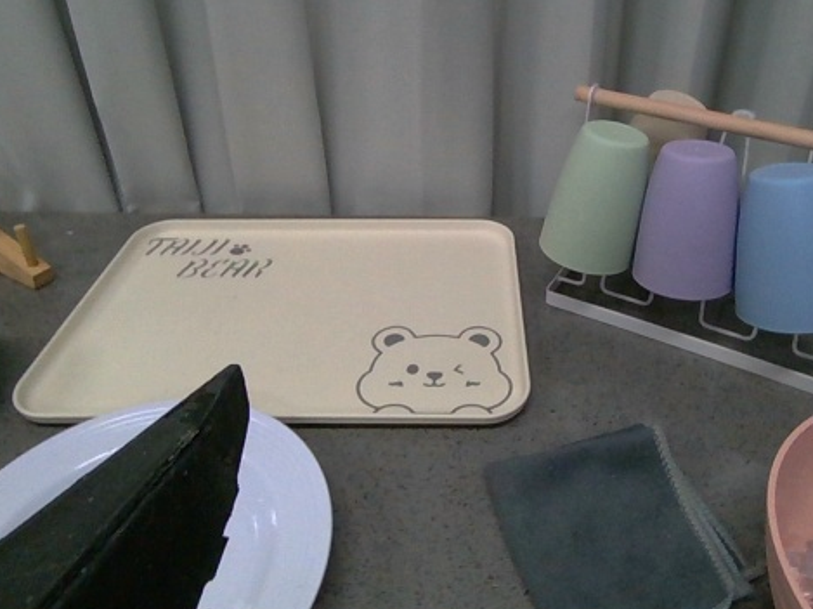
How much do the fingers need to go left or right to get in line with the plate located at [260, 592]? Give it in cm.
left: 11.3
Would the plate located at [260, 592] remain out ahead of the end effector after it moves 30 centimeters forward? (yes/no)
no
